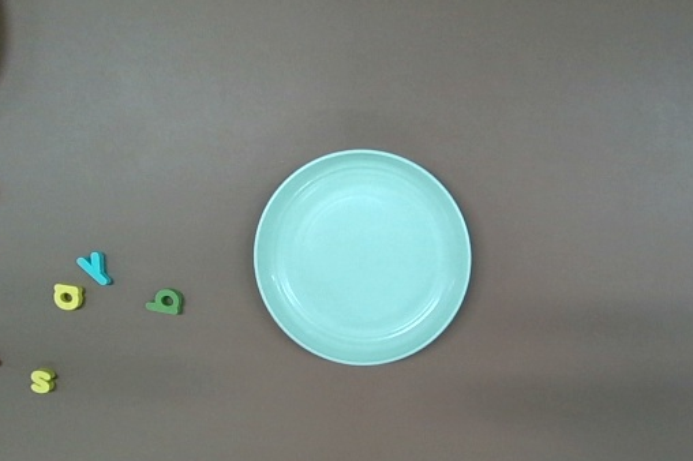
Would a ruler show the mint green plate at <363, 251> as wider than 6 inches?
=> Yes.
